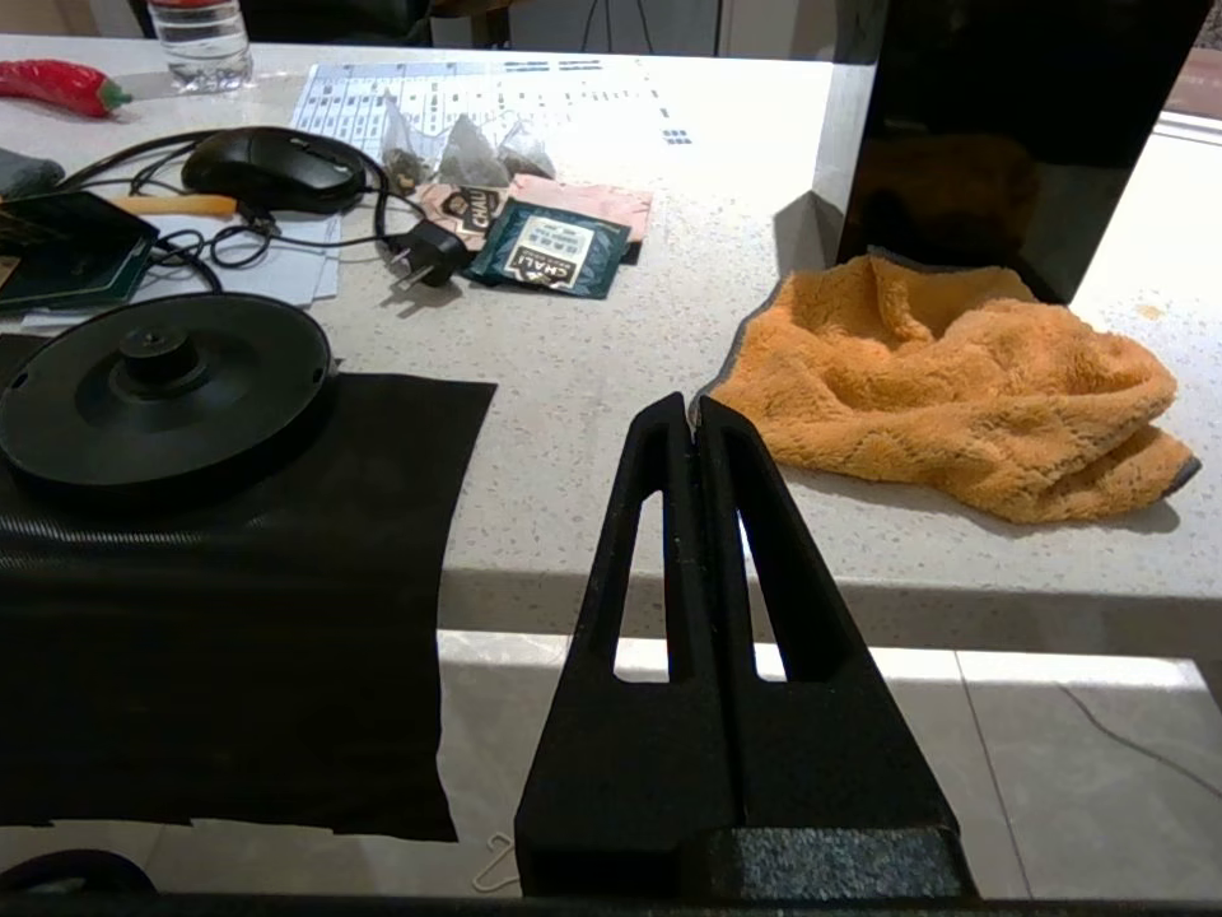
quick one: x, y, z of the dark green packet from the camera in centimeters? axes x forward, y left, z up.
(46.8, 3.6, 12.6)
camera frame is x forward, y left, z up. where is the black mouse, in centimeters?
(49.9, 19.5, 18.3)
